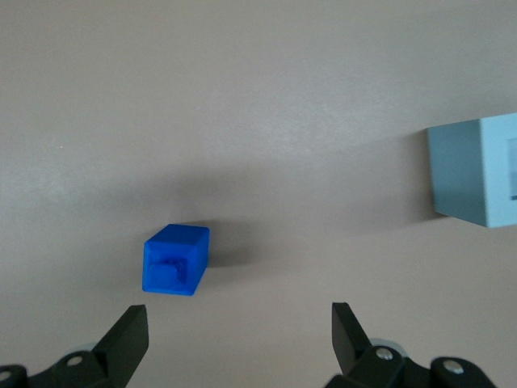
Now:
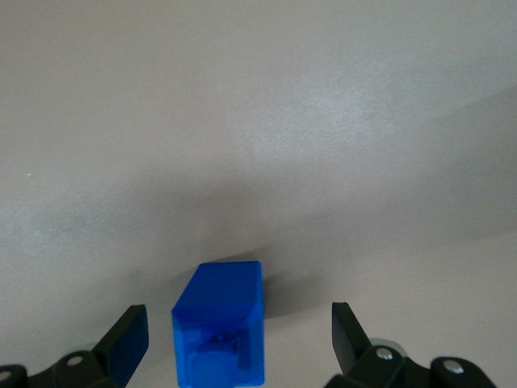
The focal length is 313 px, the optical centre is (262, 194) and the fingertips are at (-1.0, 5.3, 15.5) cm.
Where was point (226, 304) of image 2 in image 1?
[177, 244]
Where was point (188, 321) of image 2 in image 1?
[153, 249]
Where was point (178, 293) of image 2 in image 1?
[151, 235]
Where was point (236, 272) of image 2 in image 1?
[191, 231]
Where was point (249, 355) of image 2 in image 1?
[186, 274]
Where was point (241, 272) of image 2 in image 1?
[194, 232]
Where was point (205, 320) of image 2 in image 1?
[163, 250]
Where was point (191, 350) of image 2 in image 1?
[151, 263]
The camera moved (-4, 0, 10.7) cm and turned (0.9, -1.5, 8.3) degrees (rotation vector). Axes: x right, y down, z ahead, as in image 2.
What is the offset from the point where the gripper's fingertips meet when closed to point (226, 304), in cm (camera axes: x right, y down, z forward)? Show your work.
Same point in image 1: (177, 244)
Lens distortion: small
Without the rotation = (177, 244) rotated by (-0.9, 1.5, -8.3) degrees = (194, 260)
Disparity in y = 260 - 304 = -44 px
Pixels from centre = 260 - 194 = 66 px
Depth = (focal length × move down - pixels from centre × move ahead) / disparity = (313 × 0 - 66 × 10.7) / (-44) = (0 - 706.2) / (-44) = -706.2 / (-44) = 16.1 cm
Right of the camera = (x - centre x) × depth / focal length = (226 - 262) × 16.1 / 313 = -1.9 cm
Down from the camera = (y - centre y) × depth / focal length = (304 - 194) × 16.1 / 313 = 5.7 cm
Offset = (right, down, depth) - fingertips = (-1.9, 5.7, 16.1) - (-1.0, 5.3, 15.5) = (-0.9, 0.4, 0.6) cm
If I closed now, would that point be between the fingertips? yes
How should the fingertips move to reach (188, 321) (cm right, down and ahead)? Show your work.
Same point in image 1: (153, 249)
Lens distortion: small
Without the rotation = (153, 249) rotated by (-0.9, 1.5, -8.3) degrees = (171, 268)
Disparity in y = 268 - 321 = -53 px
Pixels from centre = 268 - 194 = 74 px
Depth = (focal length × move down - pixels from centre × move ahead) / disparity = (313 × 0 - 74 × 10.7) / (-53) = (0 - 791.8) / (-53) = -791.8 / (-53) = 14.9 cm
Right of the camera = (x - centre x) × depth / focal length = (188 - 262) × 14.9 / 313 = -3.5 cm
Down from the camera = (y - centre y) × depth / focal length = (321 - 194) × 14.9 / 313 = 6.0 cm
Offset = (right, down, depth) - fingertips = (-3.5, 6.0, 14.9) - (-1.0, 5.3, 15.5) = (-2.5, 0.7, -0.6) cm
If I closed now, would that point be between the fingertips? maybe
